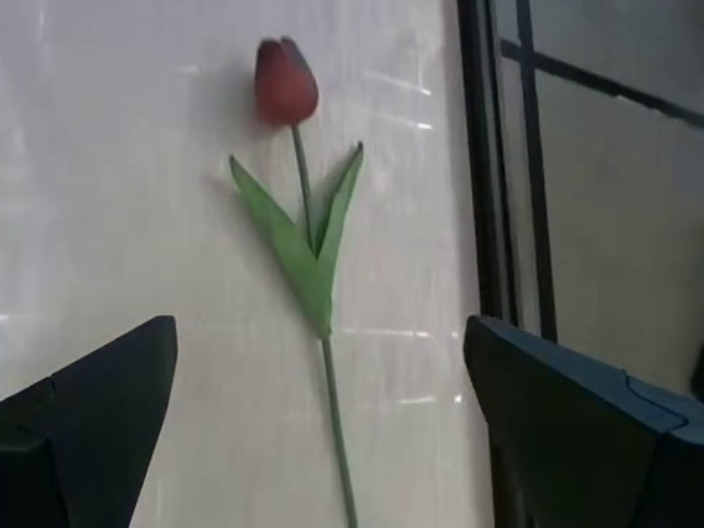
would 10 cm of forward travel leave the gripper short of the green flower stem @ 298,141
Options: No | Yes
Yes
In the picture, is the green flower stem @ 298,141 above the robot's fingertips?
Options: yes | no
yes
